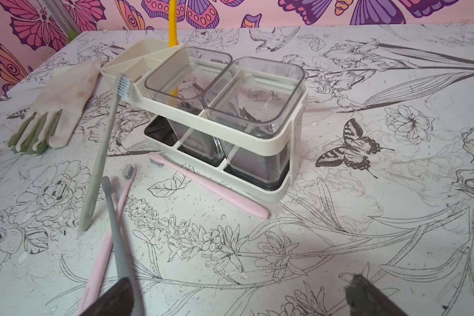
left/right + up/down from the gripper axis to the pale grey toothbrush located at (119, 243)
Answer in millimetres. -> left by 140, down by 99
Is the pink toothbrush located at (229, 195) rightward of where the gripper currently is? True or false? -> false
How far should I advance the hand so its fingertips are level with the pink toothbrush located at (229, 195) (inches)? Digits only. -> 5.9
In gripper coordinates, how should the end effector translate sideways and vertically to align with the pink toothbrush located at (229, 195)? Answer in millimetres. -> left by 14, down by 55
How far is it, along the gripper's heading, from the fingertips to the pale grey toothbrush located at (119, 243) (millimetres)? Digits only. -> 123
